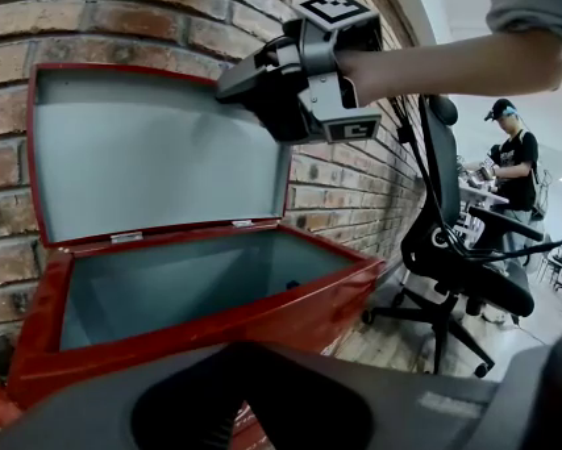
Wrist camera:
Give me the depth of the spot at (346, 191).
The spot at (346, 191) lies at roughly 58.9 centimeters from the camera.
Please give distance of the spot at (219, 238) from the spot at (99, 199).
The actual distance between the spot at (219, 238) and the spot at (99, 199) is close to 17.4 centimeters.
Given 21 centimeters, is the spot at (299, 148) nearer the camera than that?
no
